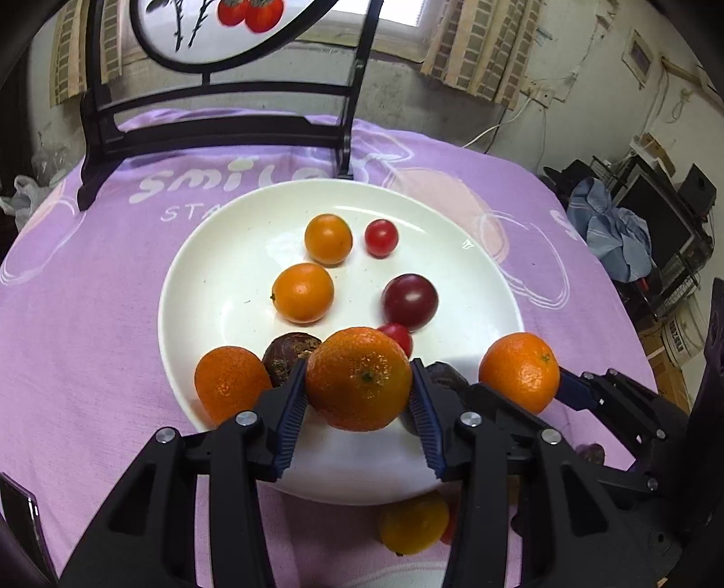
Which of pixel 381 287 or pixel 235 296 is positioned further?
pixel 381 287

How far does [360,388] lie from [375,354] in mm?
14

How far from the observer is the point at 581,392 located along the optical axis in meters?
0.11

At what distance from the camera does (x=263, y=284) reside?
19.6 cm

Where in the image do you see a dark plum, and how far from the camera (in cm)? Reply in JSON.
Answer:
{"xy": [410, 301], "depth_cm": 17.3}

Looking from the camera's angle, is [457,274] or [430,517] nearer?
[430,517]

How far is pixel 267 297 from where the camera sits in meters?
0.19

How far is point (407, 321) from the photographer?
0.18 metres

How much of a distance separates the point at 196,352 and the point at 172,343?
1.8cm

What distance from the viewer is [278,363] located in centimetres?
13.9

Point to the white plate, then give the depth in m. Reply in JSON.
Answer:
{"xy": [213, 272], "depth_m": 0.184}

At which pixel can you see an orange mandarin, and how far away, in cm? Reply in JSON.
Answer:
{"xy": [358, 378], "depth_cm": 9.5}

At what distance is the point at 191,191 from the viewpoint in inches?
9.48

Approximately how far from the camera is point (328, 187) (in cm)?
24.6

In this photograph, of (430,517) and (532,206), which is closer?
(430,517)

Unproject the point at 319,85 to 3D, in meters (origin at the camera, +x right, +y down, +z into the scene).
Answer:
(-0.042, -0.232, 0.237)

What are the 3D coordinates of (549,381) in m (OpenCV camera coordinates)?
(0.093, 0.040, 0.107)

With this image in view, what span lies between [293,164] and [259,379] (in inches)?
10.64

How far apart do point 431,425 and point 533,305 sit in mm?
231

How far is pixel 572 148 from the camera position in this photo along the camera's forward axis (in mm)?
863

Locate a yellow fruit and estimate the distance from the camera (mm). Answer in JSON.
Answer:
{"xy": [414, 523], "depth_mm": 100}
